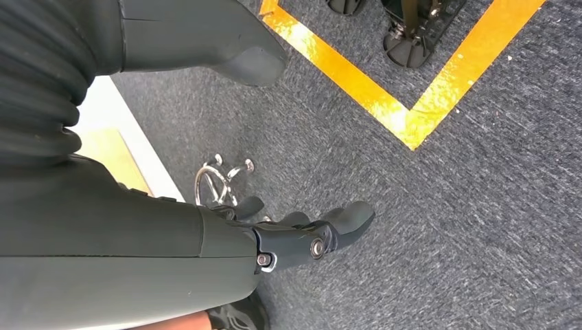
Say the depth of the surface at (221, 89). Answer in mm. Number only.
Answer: 1044
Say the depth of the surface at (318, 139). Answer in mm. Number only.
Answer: 793
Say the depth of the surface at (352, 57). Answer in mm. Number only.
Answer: 666
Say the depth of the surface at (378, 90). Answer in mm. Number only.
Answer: 642
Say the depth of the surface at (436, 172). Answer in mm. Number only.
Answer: 601
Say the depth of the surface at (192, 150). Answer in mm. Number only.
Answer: 1288
